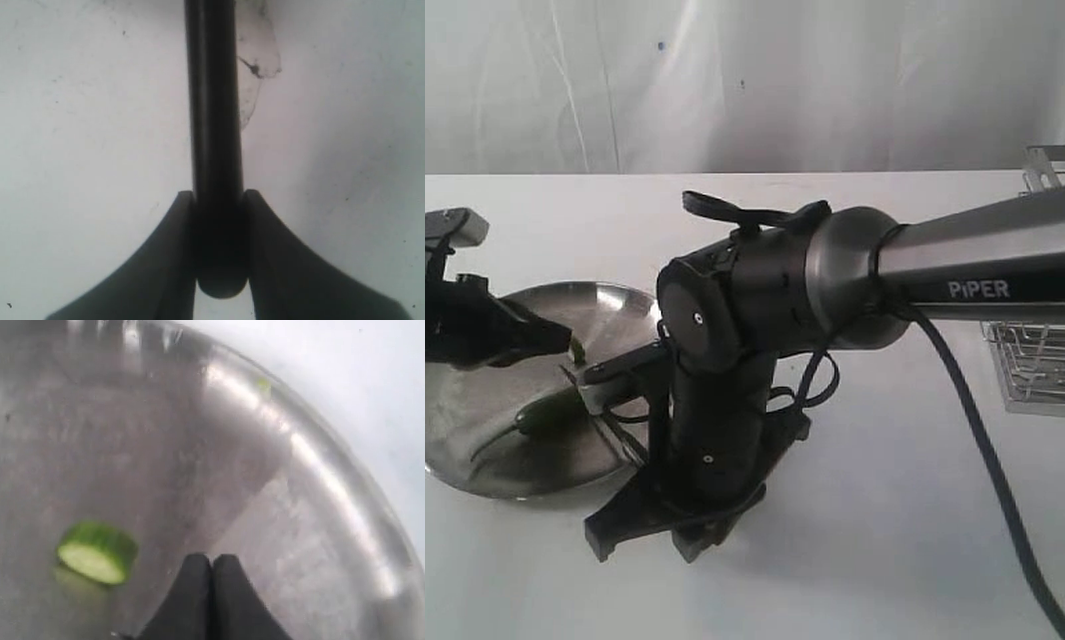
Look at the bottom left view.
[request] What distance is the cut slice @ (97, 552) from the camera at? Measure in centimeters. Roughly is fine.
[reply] The camera is 16 cm from the cut slice @ (97, 552).
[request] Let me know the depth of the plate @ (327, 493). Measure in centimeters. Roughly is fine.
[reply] Its depth is about 23 cm.
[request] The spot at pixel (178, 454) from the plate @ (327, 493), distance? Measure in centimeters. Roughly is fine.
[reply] They're about 7 cm apart.
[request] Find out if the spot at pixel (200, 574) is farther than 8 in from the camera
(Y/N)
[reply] N
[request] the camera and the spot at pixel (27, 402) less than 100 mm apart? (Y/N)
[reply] N
